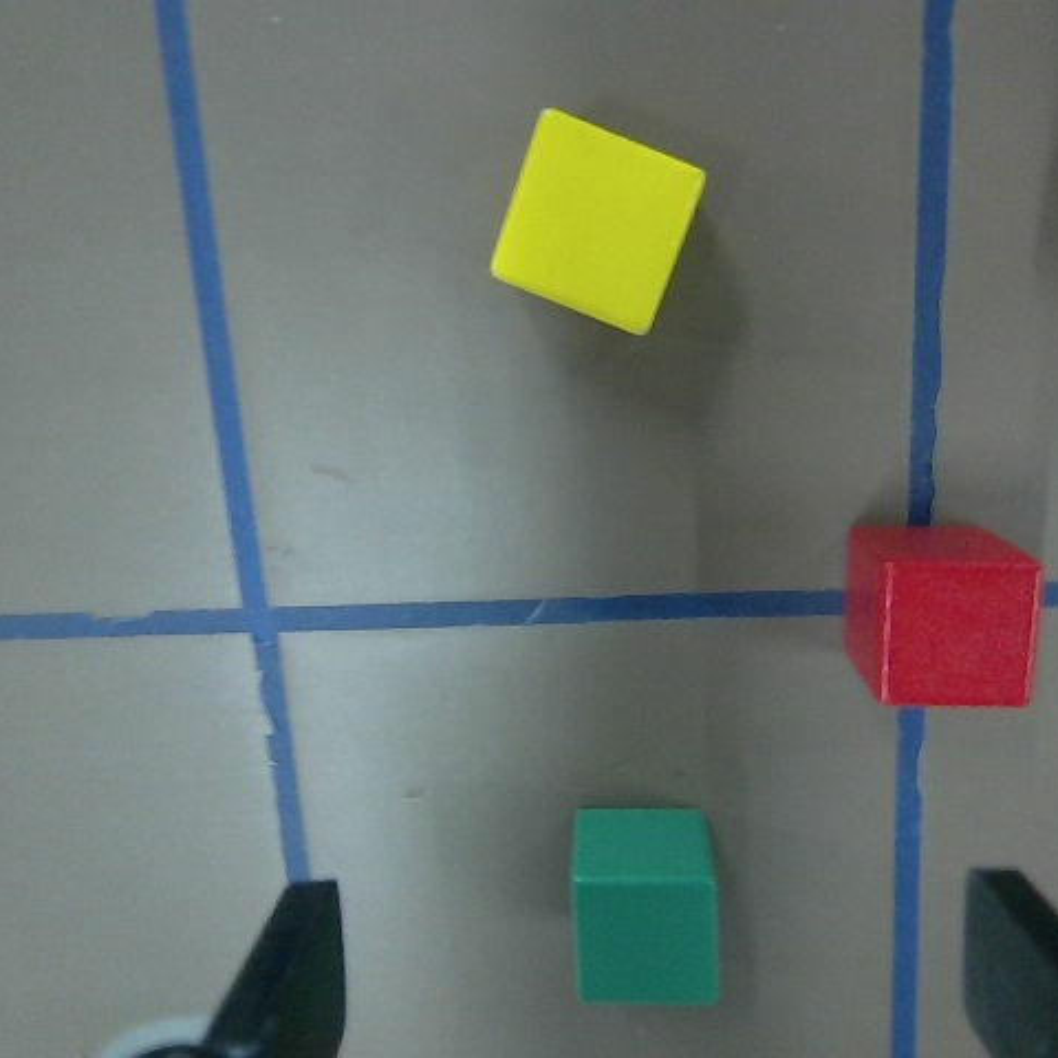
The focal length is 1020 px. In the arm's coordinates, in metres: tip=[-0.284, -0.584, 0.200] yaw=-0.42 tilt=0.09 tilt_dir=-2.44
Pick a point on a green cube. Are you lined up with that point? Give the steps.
Green cube: pixel (640, 871)
Going straight down, the gripper lands at: (626, 576)
Gap right in the image ≈ 0.004 m
Gap up in the image ≈ -0.094 m
Image right, in the arm's axes = (cos(yaw), sin(yaw)) = (cos(-0.42), sin(-0.42)) = (0.913, -0.408)
Image up, in the arm's axes = (-sin(yaw), cos(yaw)) = (0.408, 0.913)
Move = gap right × image right + gap up × image up = 0.004 × (0.913, -0.408) + (-0.094) × (0.408, 0.913) = (-0.035, -0.087) m
Target = tip + move = (-0.284, -0.584) + (-0.035, -0.087) = (-0.319, -0.671) m
Distance to move = √((-0.035)² + (-0.087)²) = 0.094 m
Lined up (within 0.02 m)? 0.094 ≥ 0.02, so no
